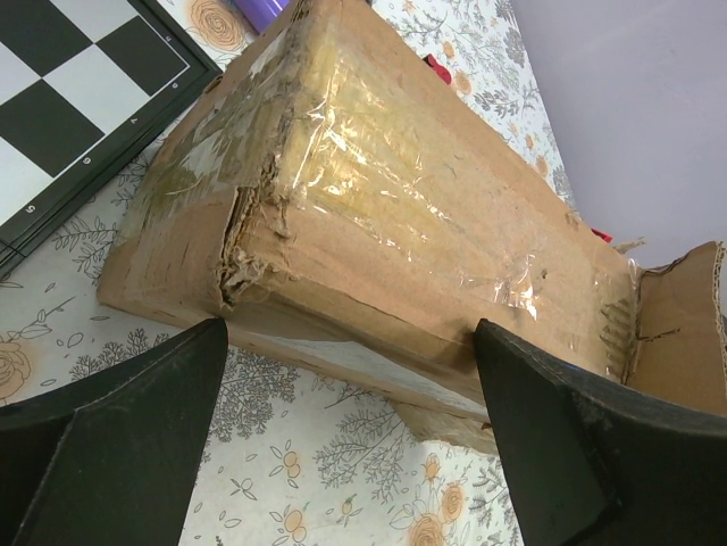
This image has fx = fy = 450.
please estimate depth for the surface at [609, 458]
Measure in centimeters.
The distance between the lens and the surface at [609, 458] is 7.1 cm.

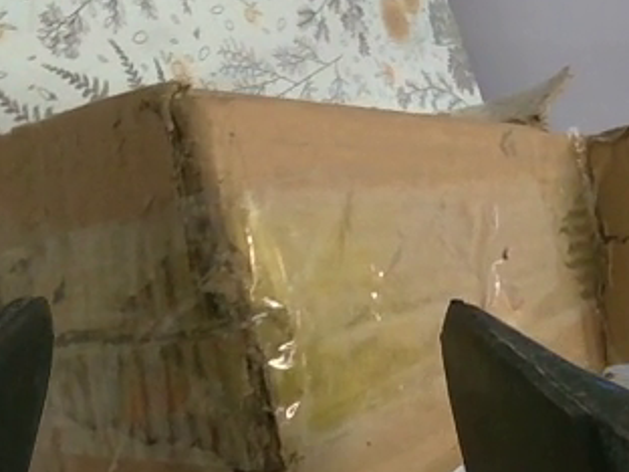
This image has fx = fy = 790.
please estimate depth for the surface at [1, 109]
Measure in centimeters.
The distance between the lens and the surface at [1, 109] is 30.9 cm.

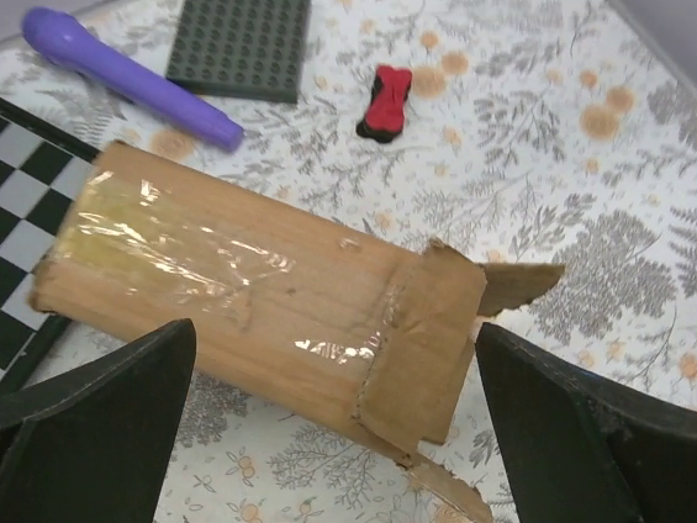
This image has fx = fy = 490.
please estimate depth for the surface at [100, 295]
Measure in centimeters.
The distance between the lens and the surface at [100, 295] is 24.0 cm.

